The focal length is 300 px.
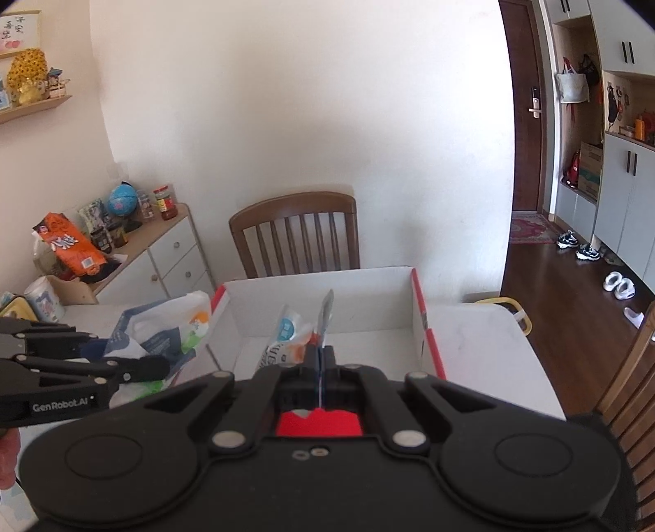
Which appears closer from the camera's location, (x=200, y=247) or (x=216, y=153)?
(x=216, y=153)

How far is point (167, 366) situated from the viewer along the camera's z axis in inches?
6.80

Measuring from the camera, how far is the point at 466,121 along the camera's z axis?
35.06 inches

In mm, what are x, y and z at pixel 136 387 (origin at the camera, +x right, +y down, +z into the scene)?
(-116, 72, 149)

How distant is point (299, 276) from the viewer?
1.392 ft

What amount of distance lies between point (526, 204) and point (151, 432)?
10.409 ft

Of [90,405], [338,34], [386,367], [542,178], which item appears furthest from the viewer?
[542,178]

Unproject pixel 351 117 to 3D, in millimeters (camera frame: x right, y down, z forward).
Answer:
(82, -498, 944)

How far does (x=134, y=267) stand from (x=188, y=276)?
0.309 metres

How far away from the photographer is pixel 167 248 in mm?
1035

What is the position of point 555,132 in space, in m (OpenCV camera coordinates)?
(1.969, -1.174, 1.912)

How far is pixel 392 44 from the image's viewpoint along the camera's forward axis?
31.08 inches

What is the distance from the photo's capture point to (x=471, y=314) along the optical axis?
0.455 meters

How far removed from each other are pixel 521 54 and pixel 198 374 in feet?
10.073

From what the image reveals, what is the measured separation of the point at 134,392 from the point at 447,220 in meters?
1.126

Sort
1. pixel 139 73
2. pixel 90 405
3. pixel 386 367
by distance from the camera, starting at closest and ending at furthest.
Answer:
pixel 90 405 → pixel 386 367 → pixel 139 73

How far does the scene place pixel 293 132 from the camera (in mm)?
991

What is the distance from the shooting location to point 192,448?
0.049 metres

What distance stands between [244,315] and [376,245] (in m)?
0.801

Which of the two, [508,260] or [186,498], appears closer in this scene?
[186,498]

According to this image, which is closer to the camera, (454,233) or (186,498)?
(186,498)

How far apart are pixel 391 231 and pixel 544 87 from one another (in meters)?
2.322

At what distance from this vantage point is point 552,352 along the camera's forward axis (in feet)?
3.891
